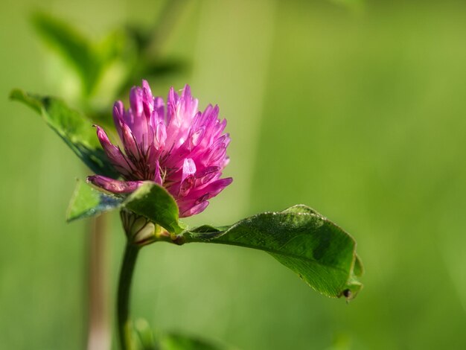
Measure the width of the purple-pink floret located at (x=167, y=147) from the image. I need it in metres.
About 0.025 metres, judging by the image.

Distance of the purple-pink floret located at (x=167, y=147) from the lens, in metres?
I'd estimate 0.181 metres.

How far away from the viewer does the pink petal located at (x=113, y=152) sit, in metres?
It's 0.180 metres away.

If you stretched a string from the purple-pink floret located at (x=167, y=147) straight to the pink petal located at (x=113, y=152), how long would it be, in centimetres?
It's about 1.0 centimetres.

